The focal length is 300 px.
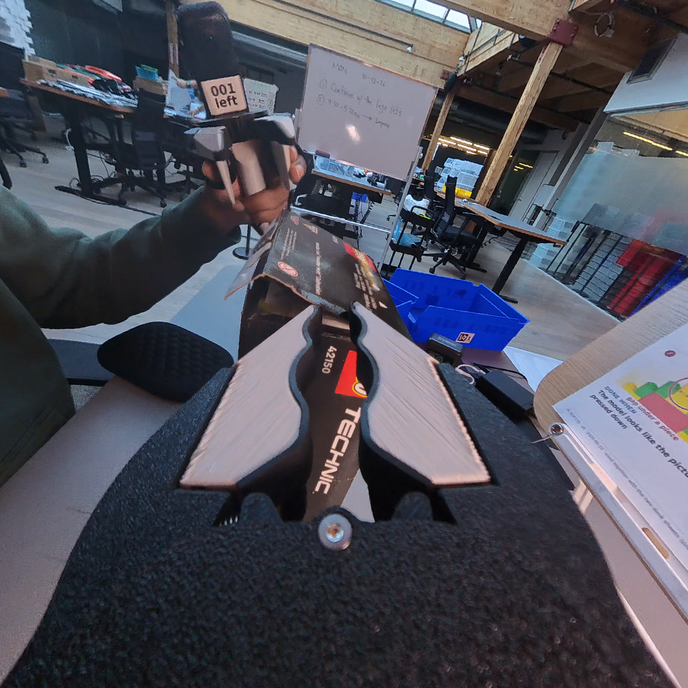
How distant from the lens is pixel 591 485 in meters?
0.26

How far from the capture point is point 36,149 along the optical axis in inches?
137.41

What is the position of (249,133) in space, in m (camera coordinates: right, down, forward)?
(-0.095, -0.211, 0.295)

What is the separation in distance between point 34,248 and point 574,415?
0.62m

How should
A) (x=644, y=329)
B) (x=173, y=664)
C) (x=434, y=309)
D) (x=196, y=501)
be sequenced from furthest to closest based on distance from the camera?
1. (x=434, y=309)
2. (x=644, y=329)
3. (x=196, y=501)
4. (x=173, y=664)

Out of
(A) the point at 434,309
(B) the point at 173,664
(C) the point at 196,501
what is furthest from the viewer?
(A) the point at 434,309

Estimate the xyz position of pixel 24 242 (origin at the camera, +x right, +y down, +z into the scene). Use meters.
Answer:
(-0.373, -0.119, 0.342)

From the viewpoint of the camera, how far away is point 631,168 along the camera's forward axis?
4.14 m

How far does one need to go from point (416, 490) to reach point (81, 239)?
0.52 metres

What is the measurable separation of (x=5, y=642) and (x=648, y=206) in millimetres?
5779

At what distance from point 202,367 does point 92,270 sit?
186 millimetres

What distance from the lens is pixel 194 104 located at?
3507mm

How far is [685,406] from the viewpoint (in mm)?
248

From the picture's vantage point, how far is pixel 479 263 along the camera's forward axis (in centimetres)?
467.9

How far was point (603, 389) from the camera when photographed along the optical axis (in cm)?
30.0

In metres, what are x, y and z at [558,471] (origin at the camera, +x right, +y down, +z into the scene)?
(0.337, 0.199, 0.491)

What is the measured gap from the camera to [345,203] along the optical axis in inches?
116.16

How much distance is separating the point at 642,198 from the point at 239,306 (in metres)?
5.53

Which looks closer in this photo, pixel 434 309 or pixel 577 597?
pixel 577 597

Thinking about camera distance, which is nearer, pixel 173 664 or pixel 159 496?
pixel 173 664

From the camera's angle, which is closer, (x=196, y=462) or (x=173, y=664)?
(x=173, y=664)

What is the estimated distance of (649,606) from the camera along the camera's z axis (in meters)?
0.35

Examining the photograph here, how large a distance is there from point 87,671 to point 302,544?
0.03 metres
